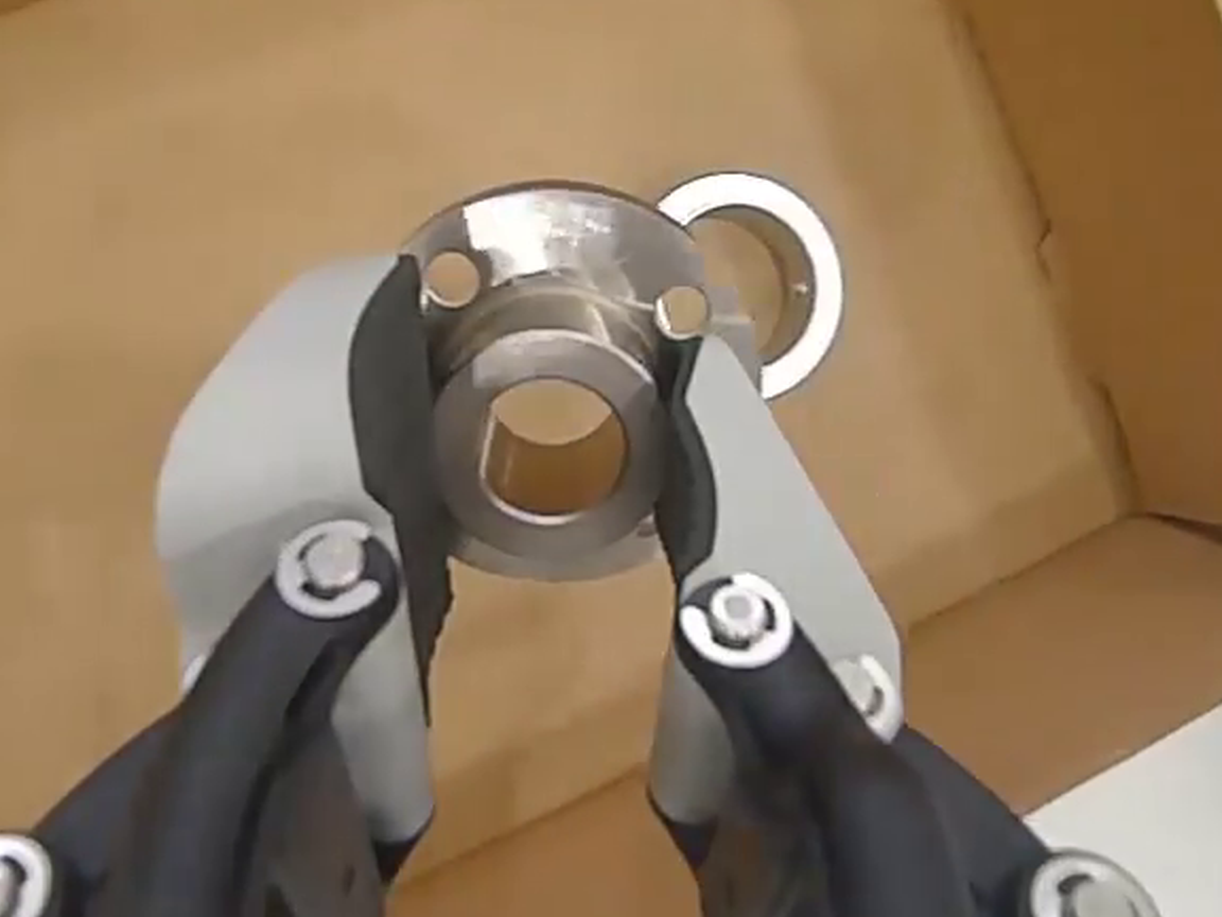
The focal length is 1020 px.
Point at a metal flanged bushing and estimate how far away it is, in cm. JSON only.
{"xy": [563, 304], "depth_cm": 12.1}
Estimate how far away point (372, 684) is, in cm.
8.8
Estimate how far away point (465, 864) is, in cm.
21.6
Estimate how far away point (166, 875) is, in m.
0.067
